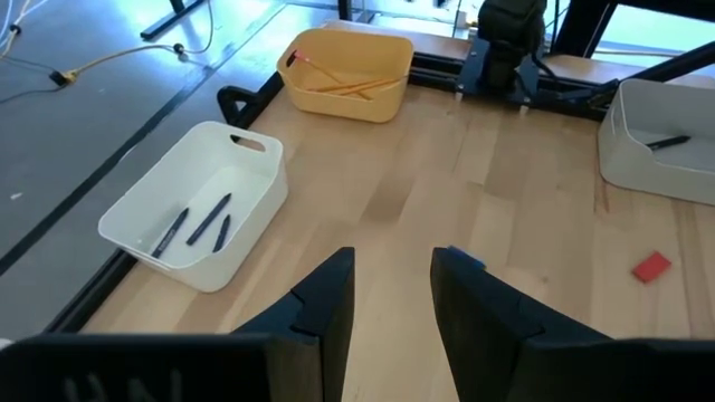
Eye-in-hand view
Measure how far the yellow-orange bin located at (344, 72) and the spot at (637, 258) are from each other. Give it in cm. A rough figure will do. ~53 centimeters
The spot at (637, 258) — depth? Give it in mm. ~426 millimeters
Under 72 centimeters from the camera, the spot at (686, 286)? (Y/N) Y
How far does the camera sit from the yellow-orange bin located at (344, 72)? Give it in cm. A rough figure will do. ~66 centimeters
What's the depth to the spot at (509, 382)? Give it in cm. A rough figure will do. ~6 centimeters
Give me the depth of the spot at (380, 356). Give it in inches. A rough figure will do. ~15 inches
